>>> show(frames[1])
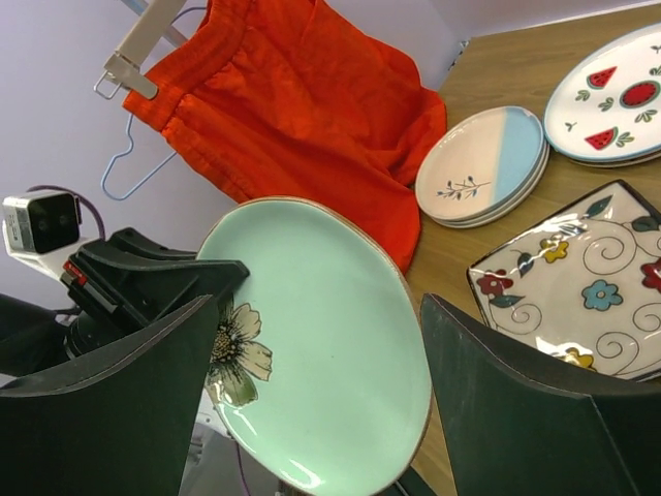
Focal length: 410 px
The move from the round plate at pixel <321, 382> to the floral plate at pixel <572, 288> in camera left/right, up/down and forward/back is 27.6 centimeters to the right, 4.3 centimeters up and 18.5 centimeters forward.
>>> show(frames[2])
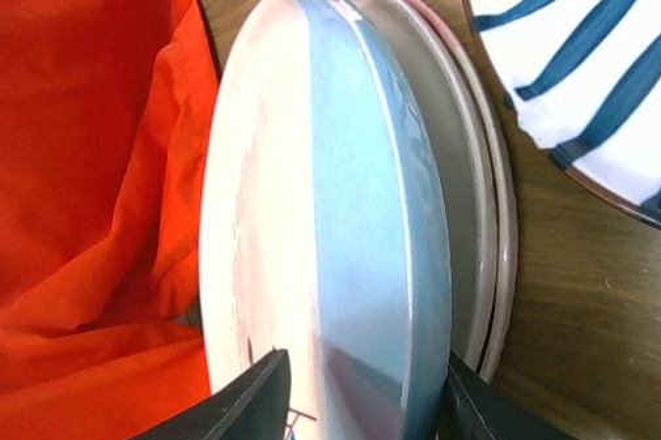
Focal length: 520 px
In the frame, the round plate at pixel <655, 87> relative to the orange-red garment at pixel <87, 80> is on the right.
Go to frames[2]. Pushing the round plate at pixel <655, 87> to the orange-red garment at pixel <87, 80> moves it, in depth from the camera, farther
